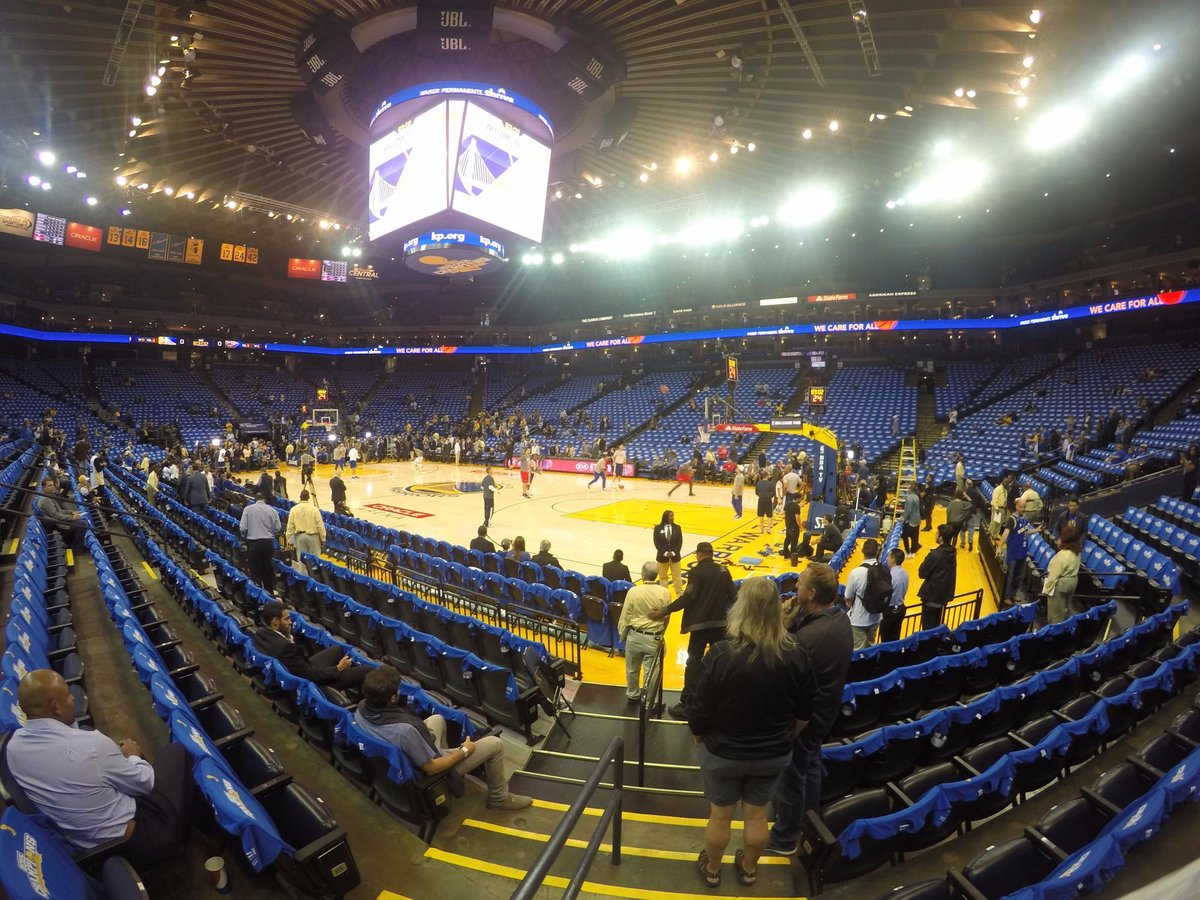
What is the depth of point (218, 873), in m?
2.609
